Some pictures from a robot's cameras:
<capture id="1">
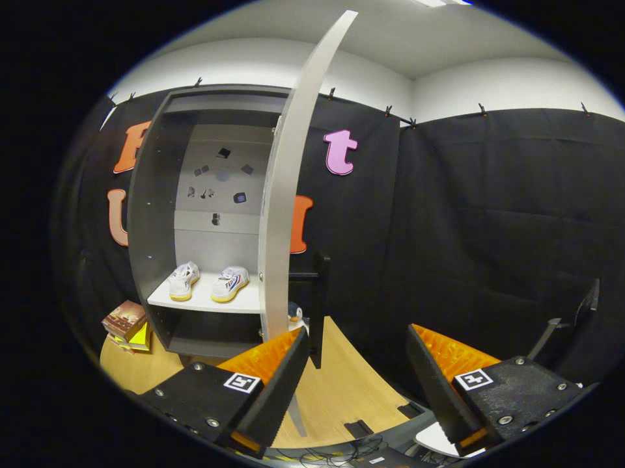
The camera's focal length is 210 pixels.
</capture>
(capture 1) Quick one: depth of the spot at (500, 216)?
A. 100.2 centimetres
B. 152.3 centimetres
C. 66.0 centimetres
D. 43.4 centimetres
C
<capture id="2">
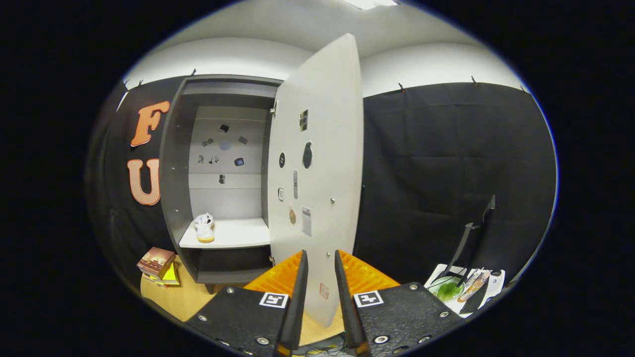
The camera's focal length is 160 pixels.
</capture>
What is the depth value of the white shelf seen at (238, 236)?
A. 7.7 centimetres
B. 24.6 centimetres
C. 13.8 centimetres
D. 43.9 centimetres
B
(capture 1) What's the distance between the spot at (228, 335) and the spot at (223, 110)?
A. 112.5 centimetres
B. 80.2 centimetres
B
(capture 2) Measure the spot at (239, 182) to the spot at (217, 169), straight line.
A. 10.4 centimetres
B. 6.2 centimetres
B
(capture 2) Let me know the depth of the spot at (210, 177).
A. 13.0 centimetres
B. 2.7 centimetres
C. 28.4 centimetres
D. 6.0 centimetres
C
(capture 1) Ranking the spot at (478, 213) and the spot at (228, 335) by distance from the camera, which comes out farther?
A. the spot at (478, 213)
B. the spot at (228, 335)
A
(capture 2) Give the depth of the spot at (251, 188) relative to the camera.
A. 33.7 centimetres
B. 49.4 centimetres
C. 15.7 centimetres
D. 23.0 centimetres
A
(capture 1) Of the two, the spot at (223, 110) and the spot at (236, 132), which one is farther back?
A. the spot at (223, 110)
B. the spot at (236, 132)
B
